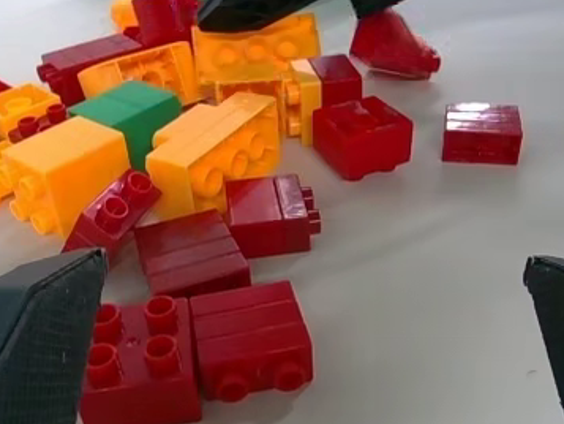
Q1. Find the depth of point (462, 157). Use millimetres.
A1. 276 millimetres, roughly.

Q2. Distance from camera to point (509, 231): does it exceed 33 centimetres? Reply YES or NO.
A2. NO

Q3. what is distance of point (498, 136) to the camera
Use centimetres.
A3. Approximately 26.5 centimetres.

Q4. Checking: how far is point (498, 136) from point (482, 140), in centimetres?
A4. Roughly 0.6 centimetres.

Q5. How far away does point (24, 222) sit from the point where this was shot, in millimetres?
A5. It's 252 millimetres away.

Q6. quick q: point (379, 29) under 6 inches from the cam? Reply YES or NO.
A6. NO

